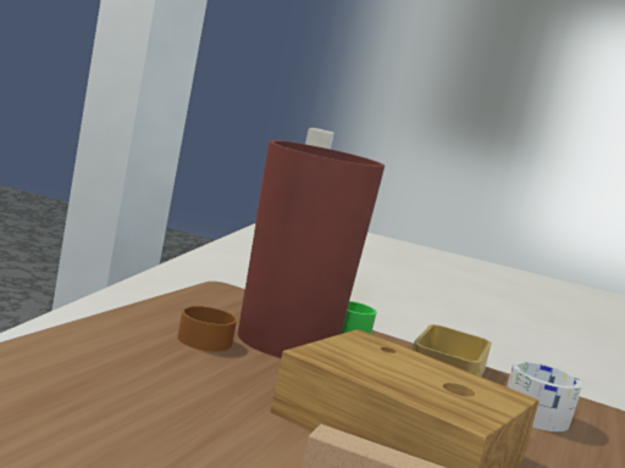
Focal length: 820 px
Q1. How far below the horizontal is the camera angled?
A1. about 10 deg

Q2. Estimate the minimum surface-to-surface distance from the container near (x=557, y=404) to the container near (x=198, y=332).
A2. about 20.2 cm

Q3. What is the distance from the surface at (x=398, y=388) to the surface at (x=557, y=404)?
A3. about 15.4 cm

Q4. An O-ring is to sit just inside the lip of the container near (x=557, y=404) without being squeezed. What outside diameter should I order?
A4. about 4.2 cm

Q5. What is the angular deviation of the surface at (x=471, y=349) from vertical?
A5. about 0 deg

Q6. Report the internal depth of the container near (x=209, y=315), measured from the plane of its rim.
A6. about 1.5 cm

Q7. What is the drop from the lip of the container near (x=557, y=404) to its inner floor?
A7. about 2.5 cm

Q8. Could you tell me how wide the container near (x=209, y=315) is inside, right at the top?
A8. about 3.8 cm

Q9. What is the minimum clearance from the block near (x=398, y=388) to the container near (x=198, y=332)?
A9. about 8.3 cm

